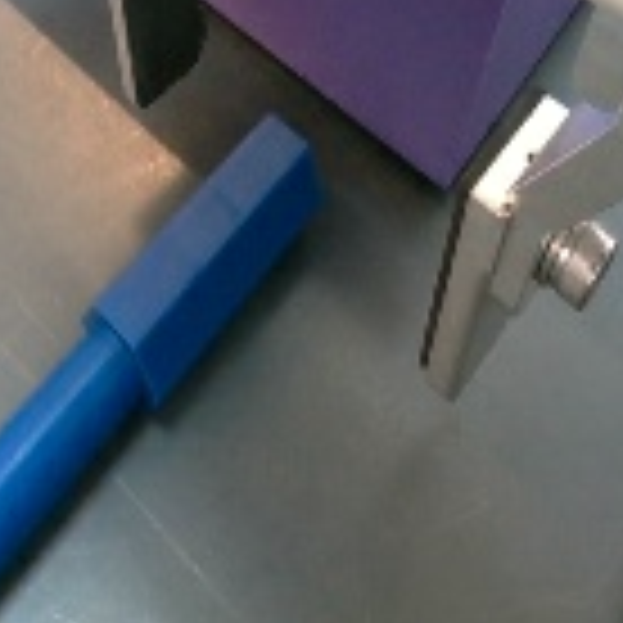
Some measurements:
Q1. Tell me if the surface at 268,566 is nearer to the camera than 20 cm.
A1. yes

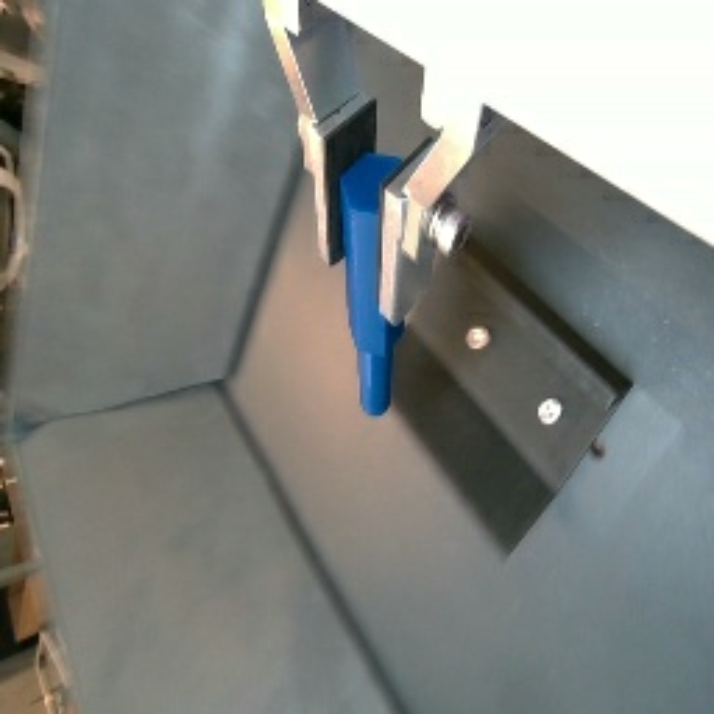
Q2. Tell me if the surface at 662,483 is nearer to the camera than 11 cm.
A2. no

